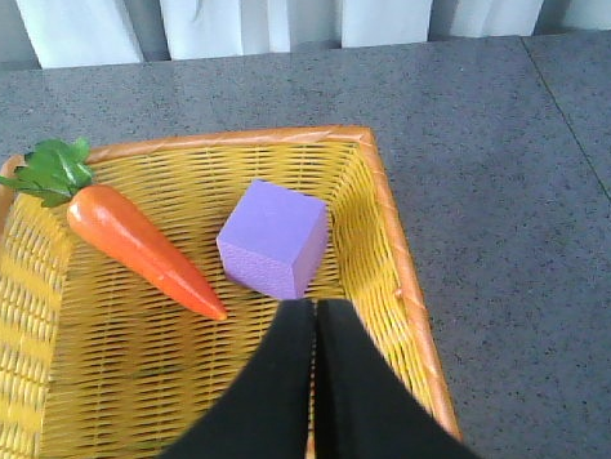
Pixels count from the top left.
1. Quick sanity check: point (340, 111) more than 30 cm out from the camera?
Yes
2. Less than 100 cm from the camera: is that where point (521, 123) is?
Yes
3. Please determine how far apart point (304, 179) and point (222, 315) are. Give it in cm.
About 13.1 cm
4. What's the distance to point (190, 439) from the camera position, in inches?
About 2.8 in
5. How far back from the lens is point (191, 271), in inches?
About 18.4 in
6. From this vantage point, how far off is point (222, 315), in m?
About 0.465 m
